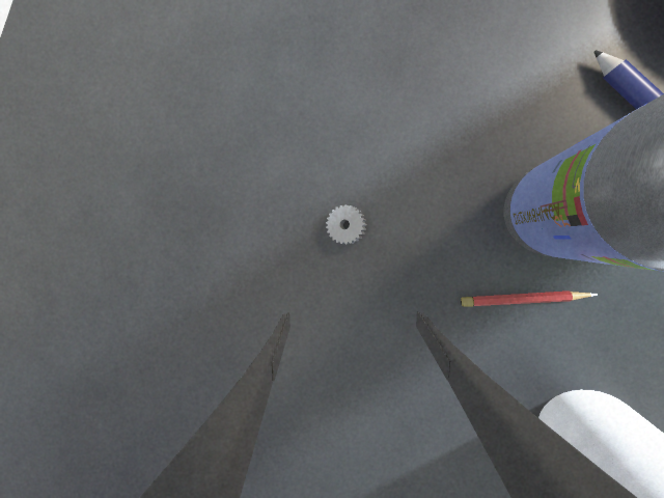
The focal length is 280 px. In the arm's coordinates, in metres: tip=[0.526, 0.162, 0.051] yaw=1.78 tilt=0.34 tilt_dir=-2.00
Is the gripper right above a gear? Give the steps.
Gear: pixel (338, 224)
Where the gripper would land: (375, 288)
Offset right in the image ≈ -0.029 m
Offset up in the image ≈ 0.055 m
Image right, in the arm's axes = (cos(yaw), sin(yaw)) = (cos(1.78), sin(1.78)) = (-0.208, 0.978)
Image up, in the arm's axes = (-sin(yaw), cos(yaw)) = (-0.978, -0.208)
Move = offset right × image right + offset up × image up = -0.029 × (-0.208, 0.978) + 0.055 × (-0.978, -0.208) = (-0.048, -0.040) m
Target = tip + move = (0.526, 0.162) + (-0.048, -0.040) = (0.478, 0.122) m
Distance to move = √((-0.048)² + (-0.040)²) = 0.062 m
Lined up (within 0.02 m)? 0.062 ≥ 0.02, so no
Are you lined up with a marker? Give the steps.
Marker: pixel (627, 80)
Where the gripper would land: (375, 288)
Offset right in the image ≈ 0.163 m
Offset up in the image ≈ 0.143 m
Image right, in the arm's axes = (cos(yaw), sin(yaw)) = (cos(1.78), sin(1.78)) = (-0.208, 0.978)
Image up, in the arm's axes = (-sin(yaw), cos(yaw)) = (-0.978, -0.208)
Move = offset right × image right + offset up × image up = 0.163 × (-0.208, 0.978) + 0.143 × (-0.978, -0.208) = (-0.174, 0.130) m
Target = tip + move = (0.526, 0.162) + (-0.174, 0.130) = (0.352, 0.292) m
Distance to move = √((-0.174)² + 0.130²) = 0.217 m
Lined up (within 0.02 m)? 0.217 ≥ 0.02, so no
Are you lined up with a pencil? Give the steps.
Pencil: pixel (523, 298)
Where the gripper would land: (375, 288)
Offset right in the image ≈ 0.109 m
Offset up in the image ≈ -0.002 m
Image right, in the arm's axes = (cos(yaw), sin(yaw)) = (cos(1.78), sin(1.78)) = (-0.208, 0.978)
Image up, in the arm's axes = (-sin(yaw), cos(yaw)) = (-0.978, -0.208)
Move = offset right × image right + offset up × image up = 0.109 × (-0.208, 0.978) + (-0.002) × (-0.978, -0.208) = (-0.021, 0.107) m
Target = tip + move = (0.526, 0.162) + (-0.021, 0.107) = (0.505, 0.269) m
Distance to move = √((-0.021)² + 0.107²) = 0.109 m
Lined up (within 0.02 m)? 0.109 ≥ 0.02, so no
